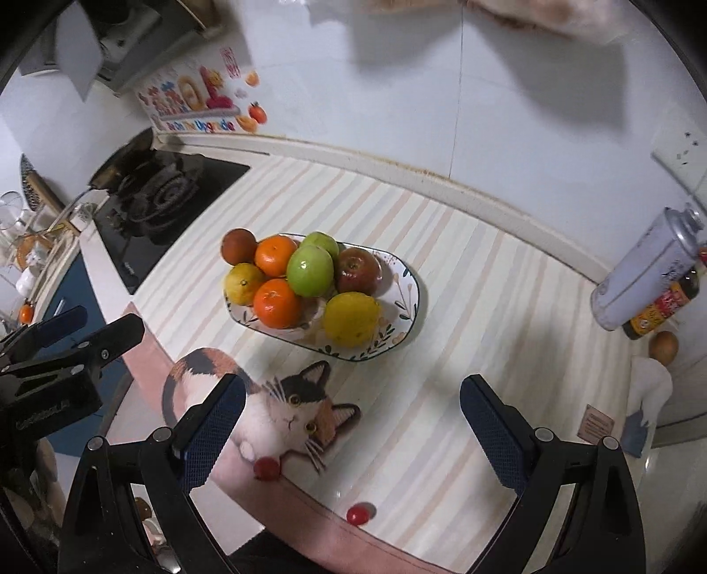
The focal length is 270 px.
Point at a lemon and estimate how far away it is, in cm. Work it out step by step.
Location: (352, 313)
Opposite edges: (342, 346), (357, 292)
Span in the image = sqrt((357 - 342)^2 + (346 - 292)^2) = 56 px
Real span: about 6.0 cm
Depth = focal length * real span / span in the image = 270 * 6.0 / 56 = 28.9 cm
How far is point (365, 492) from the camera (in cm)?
25.5
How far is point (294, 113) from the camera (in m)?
0.440
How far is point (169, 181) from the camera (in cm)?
56.9
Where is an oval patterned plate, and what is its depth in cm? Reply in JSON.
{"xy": [398, 292], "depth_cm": 35.0}
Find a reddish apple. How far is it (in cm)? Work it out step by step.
Location: (359, 272)
Opposite edges: (336, 268), (382, 273)
Span in the image = sqrt((382 - 336)^2 + (273 - 268)^2) = 46 px
Real span: about 5.5 cm
Depth = focal length * real span / span in the image = 270 * 5.5 / 46 = 32.3 cm
